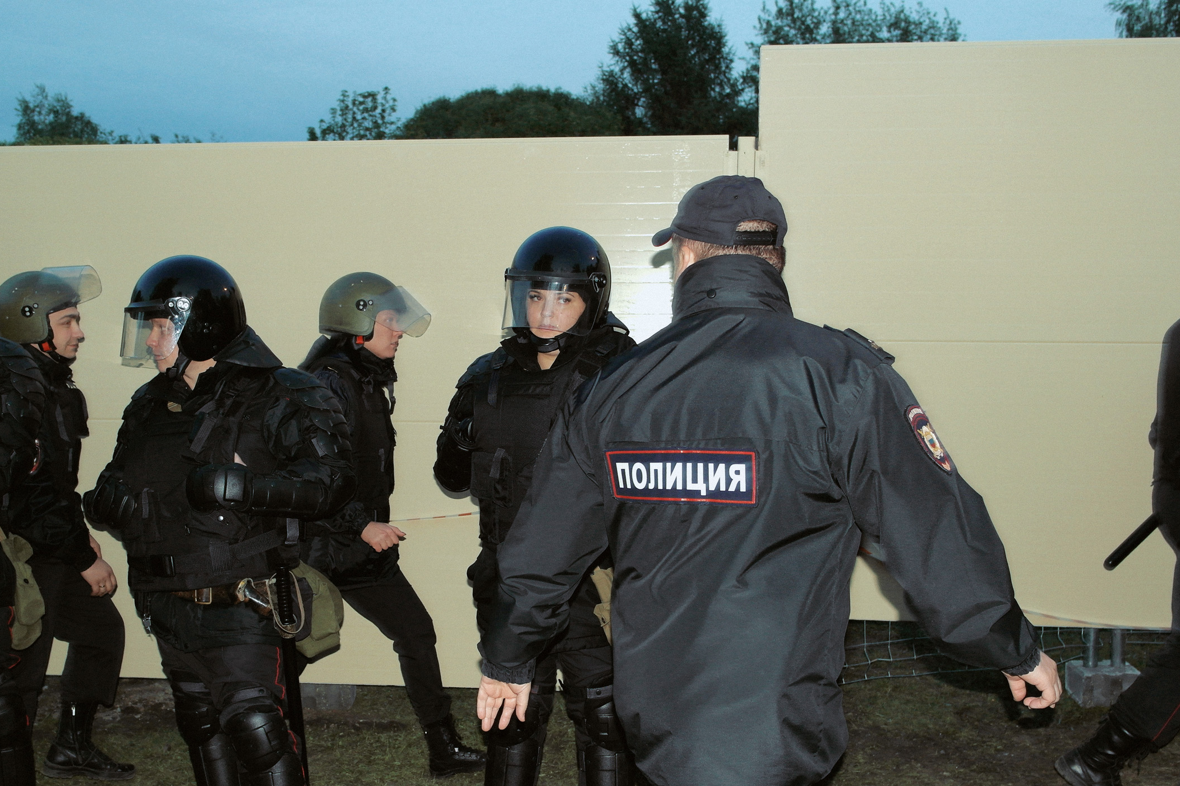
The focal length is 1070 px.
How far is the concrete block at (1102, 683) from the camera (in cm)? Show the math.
Opposite edges: (1064, 675), (1140, 674)
Physical size ≈ 36.7 cm
Size in the image = √((1140 − 1064)² + (675 − 674)²) = 76 px
Distance from the camera = focal length × physical size / size in the image = 1070 × 36.7 / 76 = 516.7 cm
